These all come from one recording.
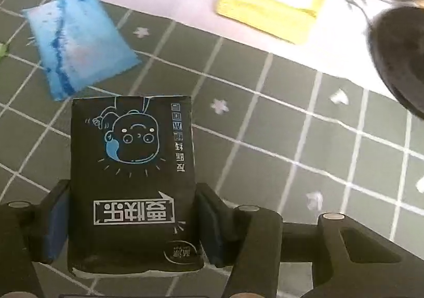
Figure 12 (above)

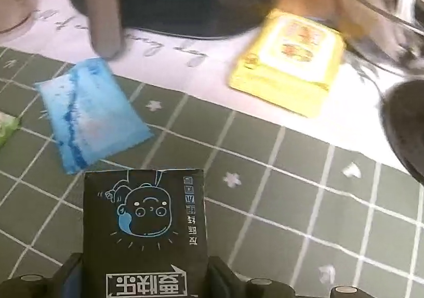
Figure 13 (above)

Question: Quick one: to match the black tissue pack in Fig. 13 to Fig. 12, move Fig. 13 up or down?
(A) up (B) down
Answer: A

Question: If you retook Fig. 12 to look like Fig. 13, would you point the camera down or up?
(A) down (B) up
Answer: B

